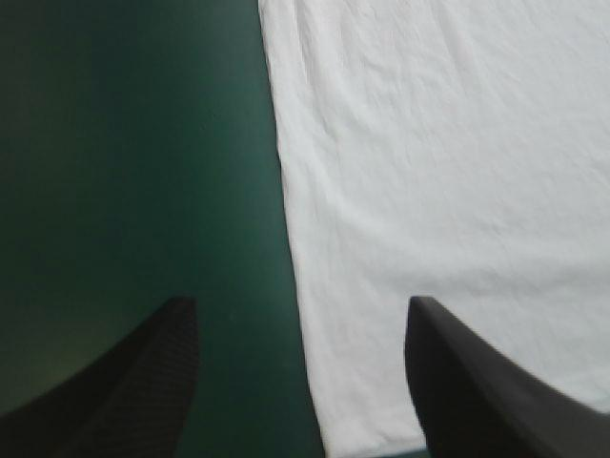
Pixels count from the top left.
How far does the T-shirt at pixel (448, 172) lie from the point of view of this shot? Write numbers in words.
thirty-five centimetres
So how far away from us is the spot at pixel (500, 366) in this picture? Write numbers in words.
eight centimetres
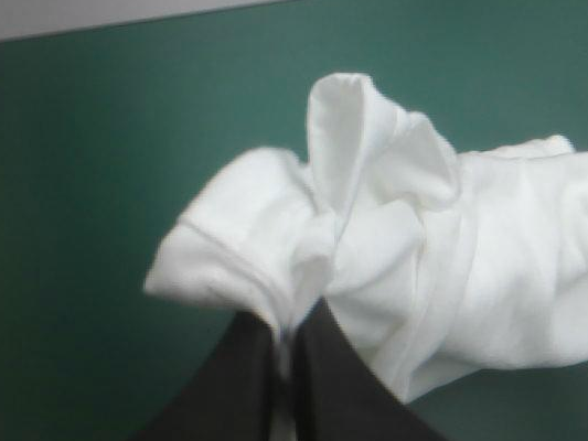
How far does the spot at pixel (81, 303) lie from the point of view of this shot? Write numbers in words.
forty-two centimetres
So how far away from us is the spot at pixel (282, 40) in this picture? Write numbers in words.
fifty-one centimetres
